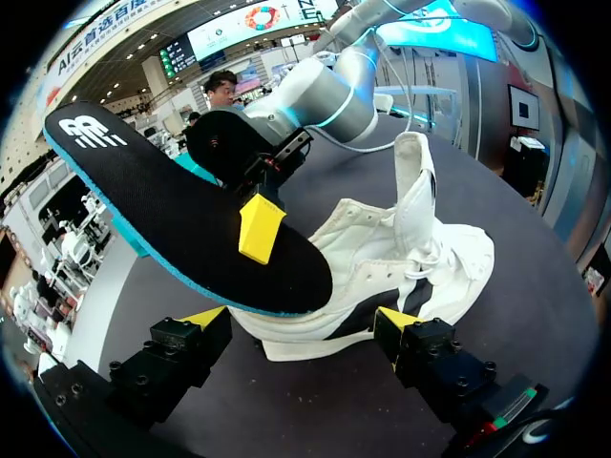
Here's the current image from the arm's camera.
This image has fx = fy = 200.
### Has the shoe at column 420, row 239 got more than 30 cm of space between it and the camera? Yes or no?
No.

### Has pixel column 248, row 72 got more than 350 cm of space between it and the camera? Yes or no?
Yes.

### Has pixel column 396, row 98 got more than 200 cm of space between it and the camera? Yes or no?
Yes.

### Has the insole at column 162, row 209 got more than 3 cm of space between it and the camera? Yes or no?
Yes.

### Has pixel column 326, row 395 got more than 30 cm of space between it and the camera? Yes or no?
No.

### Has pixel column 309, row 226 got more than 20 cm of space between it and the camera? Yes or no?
Yes.

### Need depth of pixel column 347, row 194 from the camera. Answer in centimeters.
37.3

